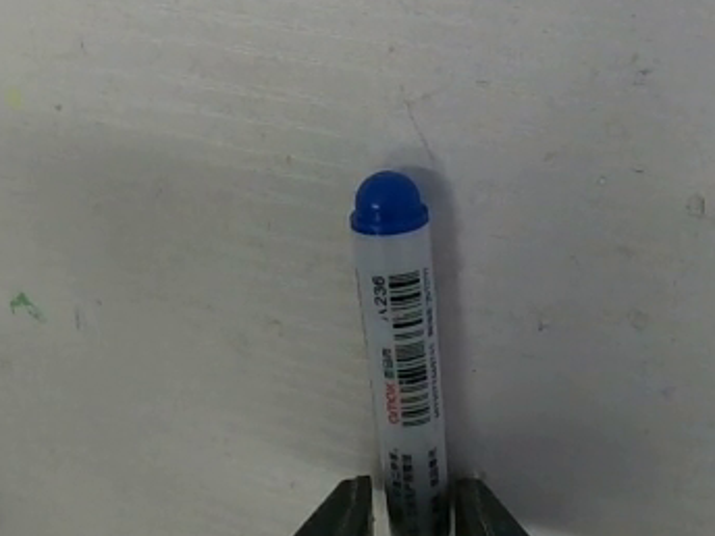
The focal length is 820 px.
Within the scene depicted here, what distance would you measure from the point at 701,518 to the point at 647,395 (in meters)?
0.026

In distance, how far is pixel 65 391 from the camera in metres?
0.169

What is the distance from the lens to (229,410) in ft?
0.512

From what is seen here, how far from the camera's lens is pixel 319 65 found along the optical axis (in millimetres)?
122

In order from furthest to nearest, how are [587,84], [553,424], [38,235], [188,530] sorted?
[188,530] → [38,235] → [553,424] → [587,84]

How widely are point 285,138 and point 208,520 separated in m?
0.087

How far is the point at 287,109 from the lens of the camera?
4.98 inches

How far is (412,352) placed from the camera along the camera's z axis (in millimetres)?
125

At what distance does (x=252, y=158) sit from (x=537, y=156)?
1.76 inches

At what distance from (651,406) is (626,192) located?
3.6 centimetres

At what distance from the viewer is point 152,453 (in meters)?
0.168

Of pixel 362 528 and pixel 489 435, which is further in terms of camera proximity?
pixel 489 435

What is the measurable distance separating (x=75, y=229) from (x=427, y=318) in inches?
2.66

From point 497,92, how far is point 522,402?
50mm

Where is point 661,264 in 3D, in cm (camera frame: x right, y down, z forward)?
(4.4, 0.0, 11.6)

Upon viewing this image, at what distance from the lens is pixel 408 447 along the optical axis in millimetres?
132

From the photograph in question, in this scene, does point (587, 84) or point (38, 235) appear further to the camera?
point (38, 235)

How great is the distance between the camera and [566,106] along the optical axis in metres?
0.112

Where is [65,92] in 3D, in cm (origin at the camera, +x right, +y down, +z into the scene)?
(-4.7, -2.8, 13.9)

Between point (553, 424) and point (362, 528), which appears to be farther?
point (553, 424)

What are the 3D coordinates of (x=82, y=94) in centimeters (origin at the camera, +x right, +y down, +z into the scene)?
(-4.4, -2.8, 13.8)

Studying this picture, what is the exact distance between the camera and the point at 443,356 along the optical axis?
13.4cm

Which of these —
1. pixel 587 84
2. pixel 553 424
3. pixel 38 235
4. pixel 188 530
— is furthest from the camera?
pixel 188 530
